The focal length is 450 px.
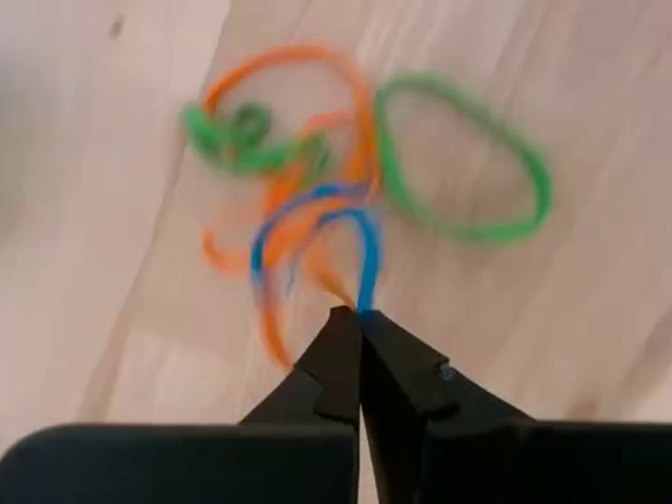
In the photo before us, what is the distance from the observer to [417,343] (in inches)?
3.33

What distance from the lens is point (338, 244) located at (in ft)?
0.563

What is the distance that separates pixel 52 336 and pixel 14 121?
0.296 feet

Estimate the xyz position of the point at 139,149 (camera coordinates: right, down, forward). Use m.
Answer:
(-0.075, -0.039, 0.169)

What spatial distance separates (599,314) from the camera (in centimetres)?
17.2

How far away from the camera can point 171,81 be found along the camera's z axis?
0.162 m

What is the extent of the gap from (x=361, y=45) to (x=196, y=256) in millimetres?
99

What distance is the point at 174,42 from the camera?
0.159 meters

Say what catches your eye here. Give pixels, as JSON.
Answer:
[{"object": "blue rubber band", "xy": [370, 258]}]

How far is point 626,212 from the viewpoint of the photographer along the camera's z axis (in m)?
0.163

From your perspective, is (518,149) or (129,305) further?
(129,305)

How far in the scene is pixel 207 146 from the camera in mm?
161

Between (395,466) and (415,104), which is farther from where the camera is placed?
(415,104)

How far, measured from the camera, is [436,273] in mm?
172

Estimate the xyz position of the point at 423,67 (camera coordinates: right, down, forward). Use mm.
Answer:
(30, -63, 156)

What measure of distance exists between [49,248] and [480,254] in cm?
17.2

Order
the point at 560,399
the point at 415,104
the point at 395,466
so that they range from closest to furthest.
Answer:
the point at 395,466, the point at 415,104, the point at 560,399

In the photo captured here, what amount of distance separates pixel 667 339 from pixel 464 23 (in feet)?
0.446
